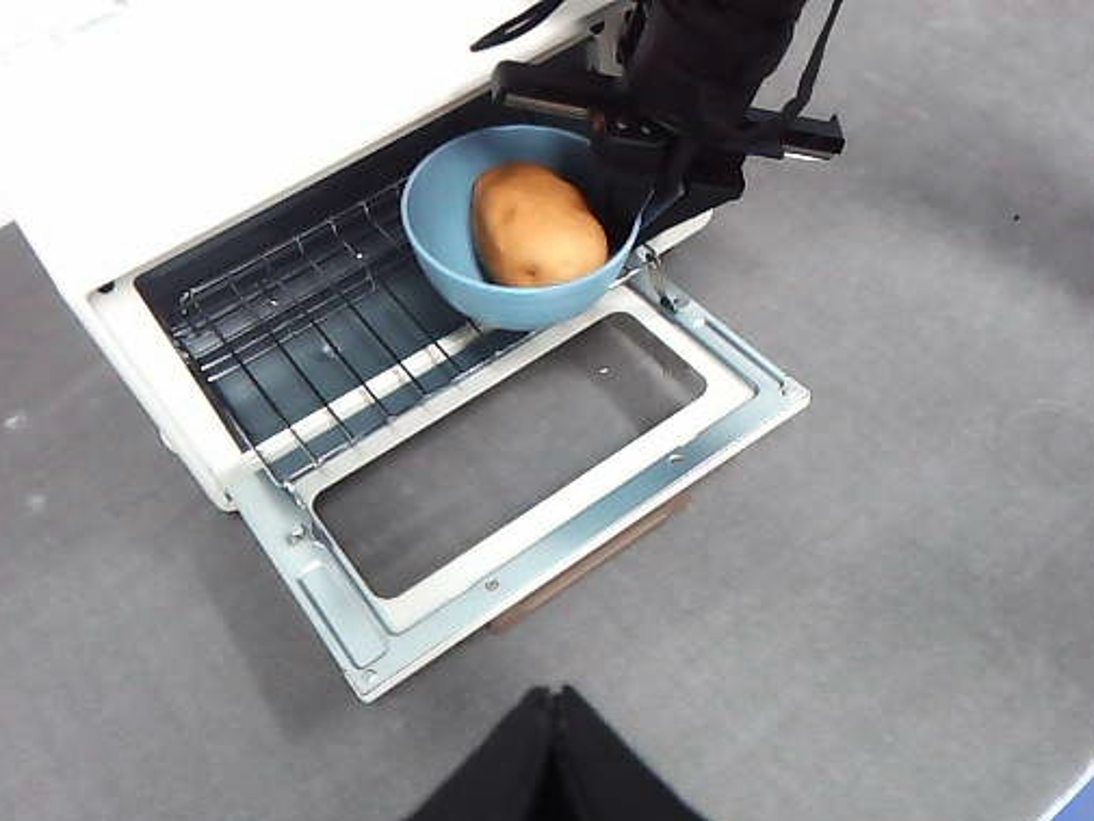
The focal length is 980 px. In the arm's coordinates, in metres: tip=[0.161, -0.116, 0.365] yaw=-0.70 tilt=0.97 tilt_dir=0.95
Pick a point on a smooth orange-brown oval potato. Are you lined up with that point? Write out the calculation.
Smooth orange-brown oval potato: at (536, 224)
Spot straight below the gripper: below the picture
Gap right in the picture: about -0.033 m
Gap up in the picture: about 0.378 m
Picture right, in the arm's axes = (cos(yaw), sin(yaw)) = (cos(-0.70), sin(-0.70)) = (0.765, -0.644)
Picture up, in the arm's axes = (-sin(yaw), cos(yaw)) = (0.644, 0.765)
Move = gap right * picture right + gap up * picture up = -0.033 * (0.765, -0.644) + 0.378 * (0.644, 0.765) = (0.218, 0.310) m
Target = tip + move = (0.161, -0.116) + (0.218, 0.310) = (0.379, 0.194) m
Length of the move = sqrt(0.218^2 + 0.310^2) = 0.379 m
Lined up (within 0.02 m)? 0.379 >= 0.02, so no
